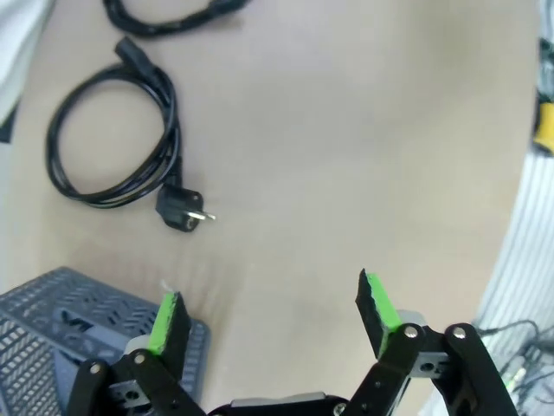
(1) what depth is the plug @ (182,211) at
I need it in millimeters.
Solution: About 260 millimeters from the camera.
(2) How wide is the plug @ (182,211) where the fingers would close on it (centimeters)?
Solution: The plug @ (182,211): about 3.9 centimeters.
